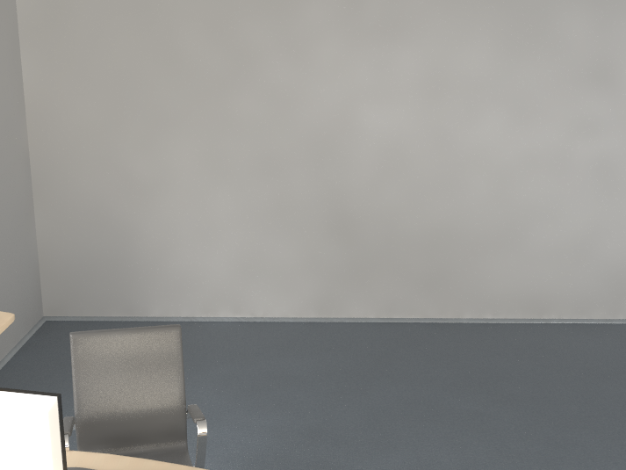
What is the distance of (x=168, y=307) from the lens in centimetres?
667

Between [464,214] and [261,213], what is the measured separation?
169 centimetres

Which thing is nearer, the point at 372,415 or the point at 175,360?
the point at 175,360

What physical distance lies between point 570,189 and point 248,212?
8.76ft

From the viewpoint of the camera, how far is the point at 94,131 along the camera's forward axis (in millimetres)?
6324

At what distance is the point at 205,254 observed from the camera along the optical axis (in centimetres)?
657

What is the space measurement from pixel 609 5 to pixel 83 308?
494cm

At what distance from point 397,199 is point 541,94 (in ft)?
4.63

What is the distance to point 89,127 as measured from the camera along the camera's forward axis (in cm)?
632

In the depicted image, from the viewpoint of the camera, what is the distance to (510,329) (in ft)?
21.6

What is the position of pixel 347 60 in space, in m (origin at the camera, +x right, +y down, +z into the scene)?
(0.27, -1.38, 6.25)

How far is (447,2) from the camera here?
617 centimetres

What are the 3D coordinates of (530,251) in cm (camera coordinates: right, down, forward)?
(184, 14, 663)

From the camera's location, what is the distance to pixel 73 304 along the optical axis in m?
6.64

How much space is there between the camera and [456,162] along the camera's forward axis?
6450 millimetres

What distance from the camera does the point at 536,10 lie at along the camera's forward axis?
6.20m

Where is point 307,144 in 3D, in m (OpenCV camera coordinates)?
(-0.04, -0.73, 6.39)

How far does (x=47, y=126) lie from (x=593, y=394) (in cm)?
462

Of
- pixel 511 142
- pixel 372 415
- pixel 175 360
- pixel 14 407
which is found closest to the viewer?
pixel 14 407

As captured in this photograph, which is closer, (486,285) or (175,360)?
(175,360)

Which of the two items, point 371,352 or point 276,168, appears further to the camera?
point 276,168

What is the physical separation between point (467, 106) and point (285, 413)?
9.65ft

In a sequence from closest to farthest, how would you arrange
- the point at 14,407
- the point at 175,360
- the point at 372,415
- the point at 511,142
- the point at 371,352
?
the point at 14,407 → the point at 175,360 → the point at 372,415 → the point at 371,352 → the point at 511,142
